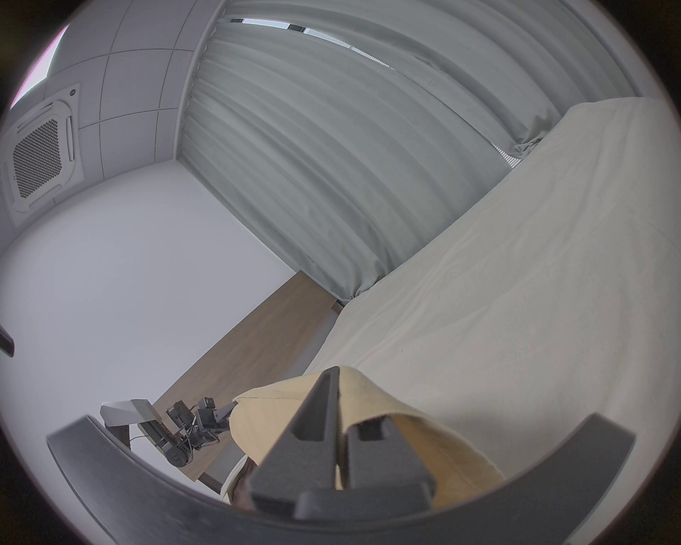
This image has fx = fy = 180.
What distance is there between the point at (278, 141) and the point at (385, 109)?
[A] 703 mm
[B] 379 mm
[A] 703 mm
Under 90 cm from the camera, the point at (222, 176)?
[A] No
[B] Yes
[A] No
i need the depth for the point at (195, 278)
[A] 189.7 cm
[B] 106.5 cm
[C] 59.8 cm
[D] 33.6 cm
[B] 106.5 cm
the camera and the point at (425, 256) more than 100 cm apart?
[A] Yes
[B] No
[B] No
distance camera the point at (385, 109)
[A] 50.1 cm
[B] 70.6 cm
[B] 70.6 cm
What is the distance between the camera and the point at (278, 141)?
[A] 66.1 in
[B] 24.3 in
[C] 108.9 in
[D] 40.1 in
[D] 40.1 in
